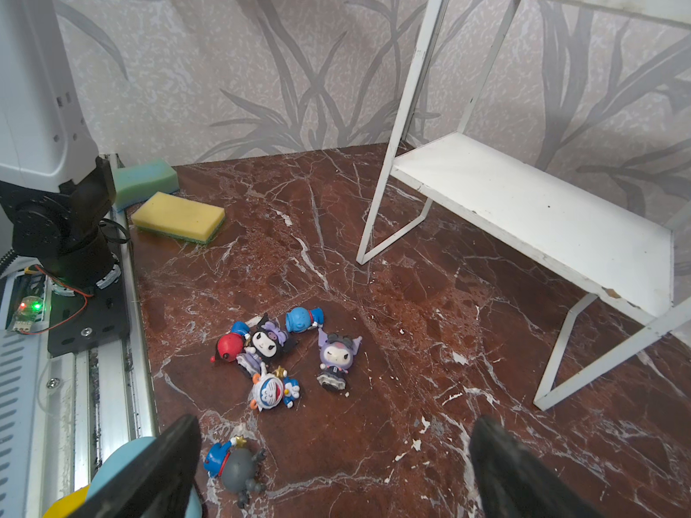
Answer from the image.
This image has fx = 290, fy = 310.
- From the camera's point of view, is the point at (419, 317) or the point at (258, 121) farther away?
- the point at (258, 121)
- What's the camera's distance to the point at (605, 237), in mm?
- 329 mm
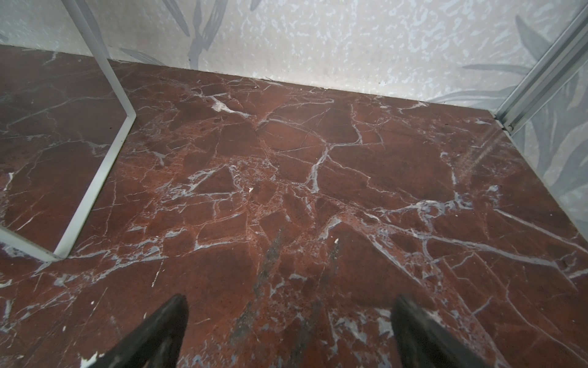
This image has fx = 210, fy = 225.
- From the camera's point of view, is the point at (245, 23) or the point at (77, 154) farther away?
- the point at (245, 23)
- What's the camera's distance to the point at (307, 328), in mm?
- 152 mm
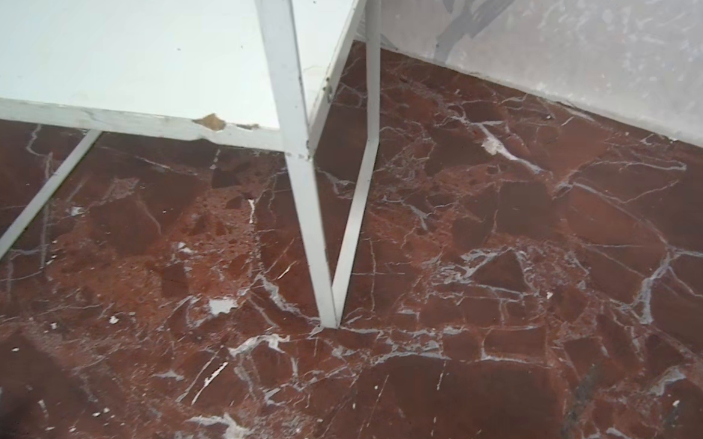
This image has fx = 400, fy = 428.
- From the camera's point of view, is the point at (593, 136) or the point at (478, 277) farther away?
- the point at (593, 136)
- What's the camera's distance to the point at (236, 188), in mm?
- 392 mm
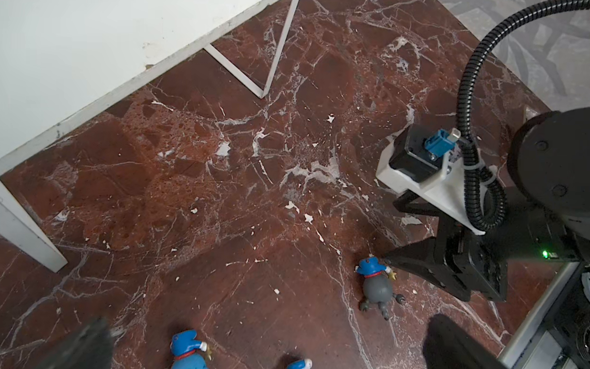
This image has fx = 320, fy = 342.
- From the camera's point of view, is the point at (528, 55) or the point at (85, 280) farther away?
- the point at (528, 55)
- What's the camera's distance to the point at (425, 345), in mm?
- 103 mm
